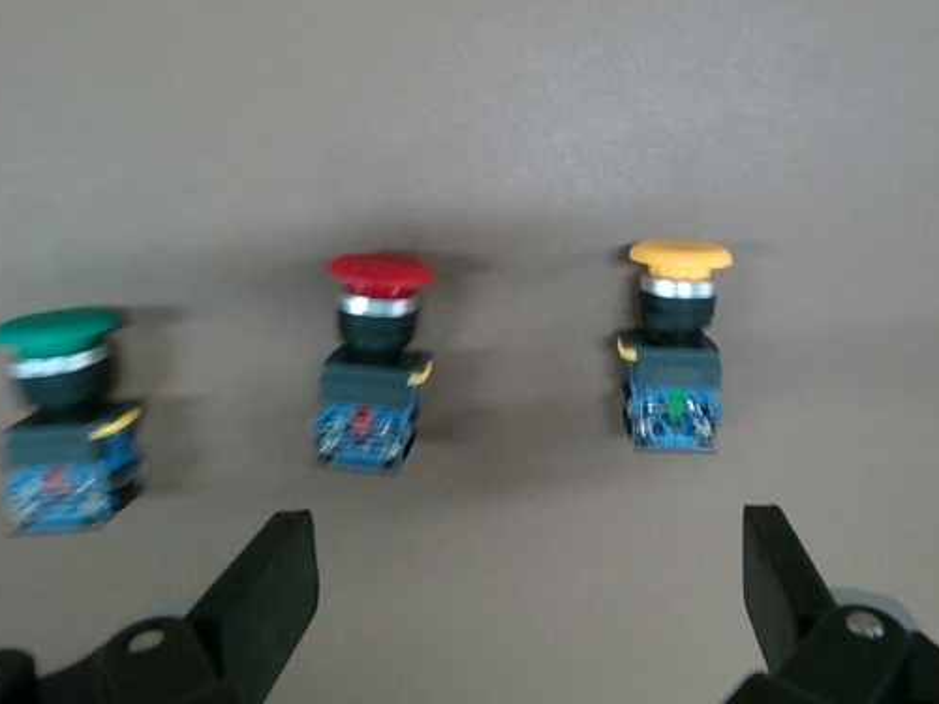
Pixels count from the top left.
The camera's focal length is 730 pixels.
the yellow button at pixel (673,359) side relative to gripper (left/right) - Right
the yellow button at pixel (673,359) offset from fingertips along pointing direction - 11.8cm
